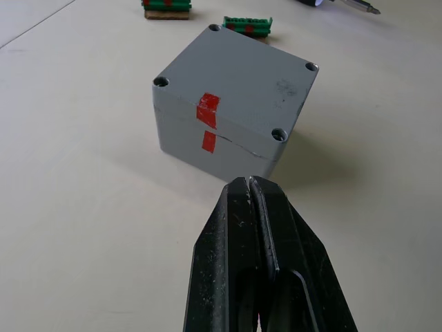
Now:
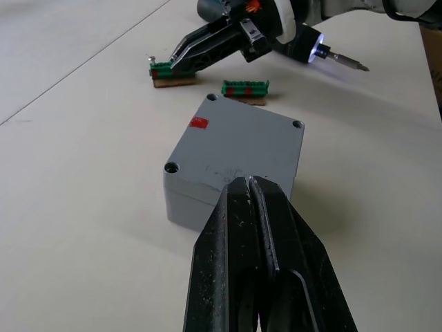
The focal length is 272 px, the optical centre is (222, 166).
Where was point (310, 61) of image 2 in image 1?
[317, 4]
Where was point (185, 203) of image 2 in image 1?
[175, 126]
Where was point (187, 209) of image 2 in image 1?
[178, 133]
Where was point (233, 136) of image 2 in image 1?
[229, 56]
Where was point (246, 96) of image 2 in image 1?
[247, 33]
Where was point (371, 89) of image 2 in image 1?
[381, 36]
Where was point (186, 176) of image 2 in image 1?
[176, 92]
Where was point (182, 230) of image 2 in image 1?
[173, 160]
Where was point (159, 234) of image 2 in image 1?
[148, 163]
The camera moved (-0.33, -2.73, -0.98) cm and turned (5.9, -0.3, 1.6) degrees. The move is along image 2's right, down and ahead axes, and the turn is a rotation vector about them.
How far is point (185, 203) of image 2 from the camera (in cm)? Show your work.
Match in image 1: (175, 126)
Lens distortion: small
Corrected for the turn = (175, 126) rotated by (-5.9, 0.3, -1.6) degrees = (176, 156)
Disparity in y = 156 − 203 = -47 px
Pixels from centre = 156 − 166 = -10 px
Depth = (focal length × move down − pixels from centre × move ahead) ÷ disparity = (272 × (-2.73) − (-10) × (-0.98)) ÷ (-47) = (-742.56 − 9.8) ÷ (-47) = -752.36 ÷ (-47) = 16.0 cm
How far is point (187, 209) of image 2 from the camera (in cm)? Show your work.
Match in image 1: (178, 133)
Lens distortion: small
Corrected for the turn = (178, 133) rotated by (-5.9, 0.3, -1.6) degrees = (179, 162)
Disparity in y = 162 − 209 = -47 px
Pixels from centre = 162 − 166 = -4 px
Depth = (focal length × move down − pixels from centre × move ahead) ÷ disparity = (272 × (-2.73) − (-4) × (-0.98)) ÷ (-47) = (-742.56 − 3.92) ÷ (-47) = -746.48 ÷ (-47) = 15.9 cm
